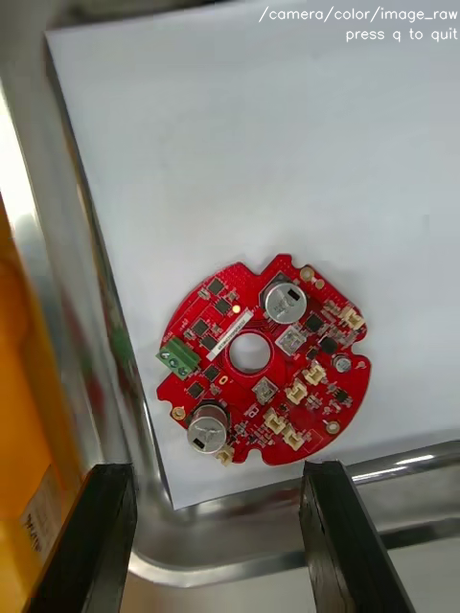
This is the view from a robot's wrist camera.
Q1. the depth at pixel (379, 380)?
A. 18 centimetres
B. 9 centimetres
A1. A.

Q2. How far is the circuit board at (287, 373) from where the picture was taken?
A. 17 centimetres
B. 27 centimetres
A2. A.

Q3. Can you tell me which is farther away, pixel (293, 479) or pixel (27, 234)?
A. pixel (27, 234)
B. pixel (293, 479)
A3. B.

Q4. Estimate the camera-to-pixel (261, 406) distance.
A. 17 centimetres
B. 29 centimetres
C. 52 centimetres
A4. A.

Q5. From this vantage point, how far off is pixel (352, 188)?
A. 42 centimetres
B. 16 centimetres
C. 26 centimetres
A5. B.

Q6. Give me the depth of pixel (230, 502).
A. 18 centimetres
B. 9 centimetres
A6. A.

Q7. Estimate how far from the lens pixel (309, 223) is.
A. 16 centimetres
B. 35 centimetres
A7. A.

